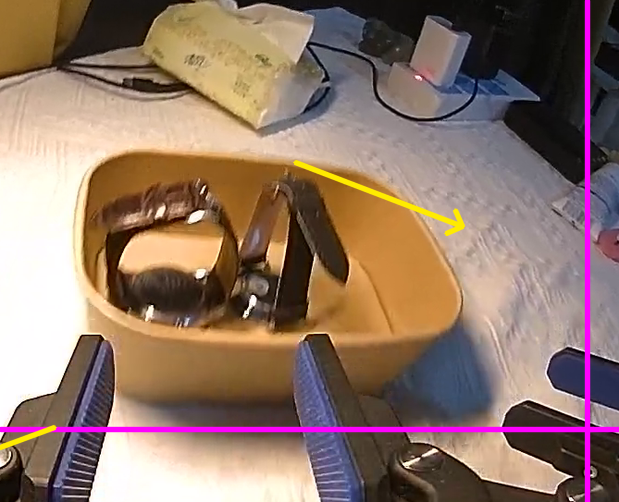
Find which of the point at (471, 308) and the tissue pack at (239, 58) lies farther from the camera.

tissue pack at (239, 58)

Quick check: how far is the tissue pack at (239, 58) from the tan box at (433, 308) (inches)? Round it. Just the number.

9

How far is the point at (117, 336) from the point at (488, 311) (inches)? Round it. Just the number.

9

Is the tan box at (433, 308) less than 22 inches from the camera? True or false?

True

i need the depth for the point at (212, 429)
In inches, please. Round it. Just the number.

9

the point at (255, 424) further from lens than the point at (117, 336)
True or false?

True

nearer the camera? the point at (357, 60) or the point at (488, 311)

point at (488, 311)

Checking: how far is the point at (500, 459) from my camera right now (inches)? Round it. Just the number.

10

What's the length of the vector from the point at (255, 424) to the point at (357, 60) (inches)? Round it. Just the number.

18

